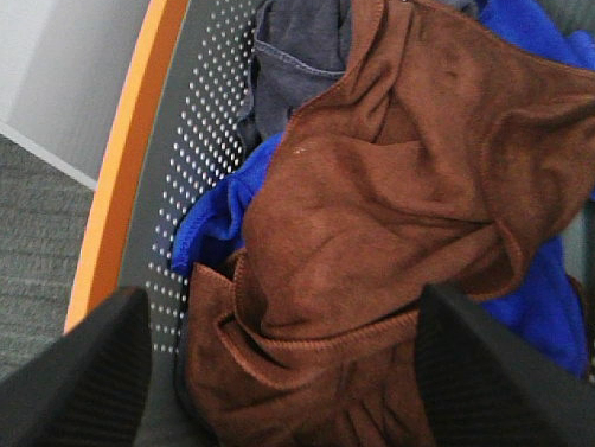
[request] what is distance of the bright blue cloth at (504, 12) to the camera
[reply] 40.7 centimetres, roughly.
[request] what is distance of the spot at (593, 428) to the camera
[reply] 7.3 centimetres, roughly.
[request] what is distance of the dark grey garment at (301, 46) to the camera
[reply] 39.7 centimetres, roughly.
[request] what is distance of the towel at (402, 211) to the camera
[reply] 34.6 centimetres, roughly.
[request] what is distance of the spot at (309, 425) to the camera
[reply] 30.8 centimetres, roughly.
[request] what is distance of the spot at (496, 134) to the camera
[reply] 37.0 centimetres, roughly.
